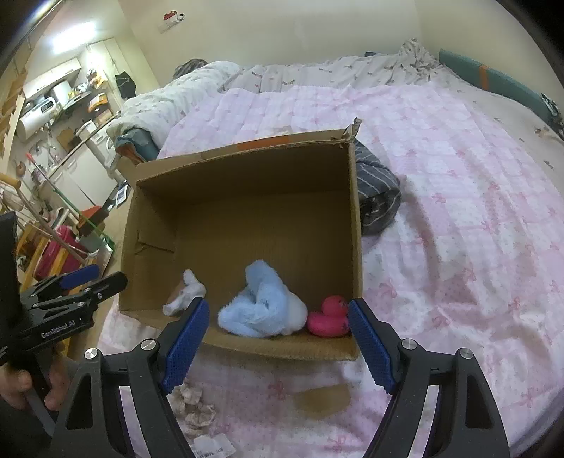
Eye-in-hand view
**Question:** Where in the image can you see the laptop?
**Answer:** This image doesn't seem to have a laptop in it.

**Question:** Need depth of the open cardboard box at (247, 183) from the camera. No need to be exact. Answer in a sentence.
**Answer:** It's about 0.26 m away.

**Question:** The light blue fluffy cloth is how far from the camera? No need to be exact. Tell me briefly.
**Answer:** About 0.20 m.

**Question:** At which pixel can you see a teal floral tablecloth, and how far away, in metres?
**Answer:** I don't see any teal floral tablecloth in this image.

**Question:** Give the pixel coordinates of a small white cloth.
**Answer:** (185, 292)

